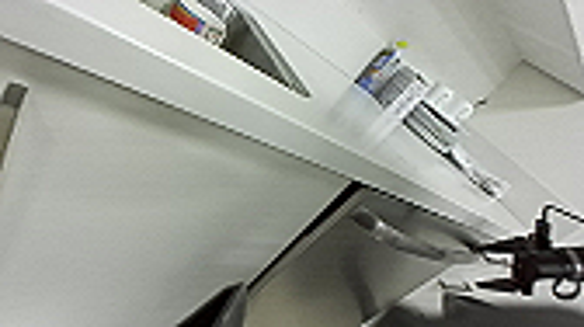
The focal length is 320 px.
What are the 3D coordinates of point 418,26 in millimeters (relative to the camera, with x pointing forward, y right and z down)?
(1091, 439, -473)

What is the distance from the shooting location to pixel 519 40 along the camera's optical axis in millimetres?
1198

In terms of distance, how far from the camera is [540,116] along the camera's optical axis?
125.9 centimetres

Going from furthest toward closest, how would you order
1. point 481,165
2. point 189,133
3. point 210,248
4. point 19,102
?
point 481,165, point 210,248, point 189,133, point 19,102

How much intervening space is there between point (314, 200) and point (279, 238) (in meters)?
0.10

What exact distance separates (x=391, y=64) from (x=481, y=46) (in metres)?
0.45

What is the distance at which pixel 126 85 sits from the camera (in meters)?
0.25

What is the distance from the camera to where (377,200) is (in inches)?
20.68

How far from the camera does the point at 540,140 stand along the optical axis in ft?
4.05

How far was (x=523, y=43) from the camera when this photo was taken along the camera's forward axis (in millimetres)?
1203

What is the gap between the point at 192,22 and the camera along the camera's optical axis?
1.651ft

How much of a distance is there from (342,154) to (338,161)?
0.036 ft

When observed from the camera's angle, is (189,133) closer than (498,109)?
Yes

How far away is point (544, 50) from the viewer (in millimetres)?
1123

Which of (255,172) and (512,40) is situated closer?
(255,172)

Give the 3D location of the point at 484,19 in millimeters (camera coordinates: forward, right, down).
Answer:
(1162, 710, -530)

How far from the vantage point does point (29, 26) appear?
204 mm

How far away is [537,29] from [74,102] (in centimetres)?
130.0

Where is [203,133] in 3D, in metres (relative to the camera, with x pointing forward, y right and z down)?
(0.339, -0.095, -0.031)

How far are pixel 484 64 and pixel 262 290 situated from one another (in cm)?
128.8

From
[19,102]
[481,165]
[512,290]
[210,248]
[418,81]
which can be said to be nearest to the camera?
[19,102]

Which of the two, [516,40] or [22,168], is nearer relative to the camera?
[22,168]

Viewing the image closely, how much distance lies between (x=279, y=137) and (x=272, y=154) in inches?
2.28
